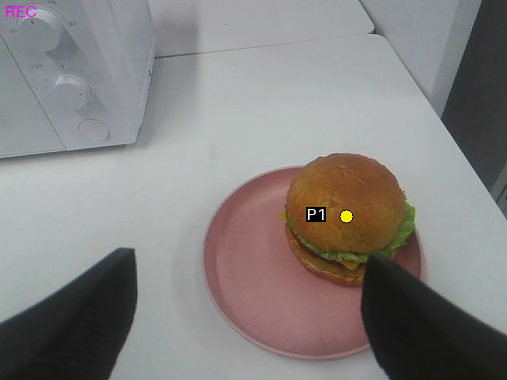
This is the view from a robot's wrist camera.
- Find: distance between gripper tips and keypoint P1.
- Close to 20.7 cm.
